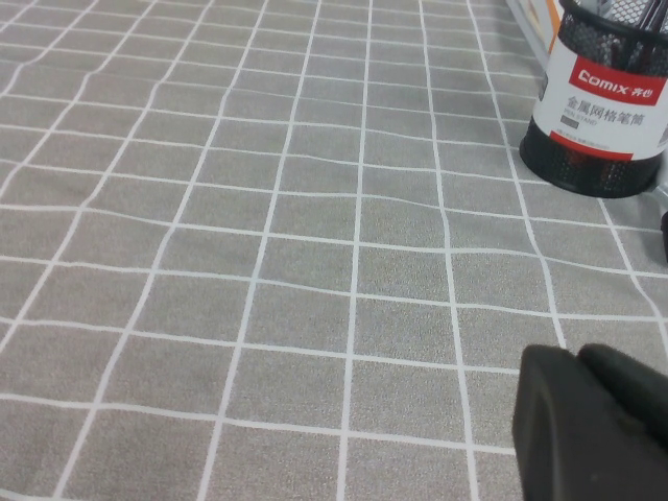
[request] Given point 602,37 and point 479,170, return the one farther from the camera.
[reply] point 479,170
[request] How far does the camera sit from point 597,264?
[reply] approx. 13.3 in
[request] What's the z-distance of point 594,216 from the camera?
[reply] approx. 14.7 in
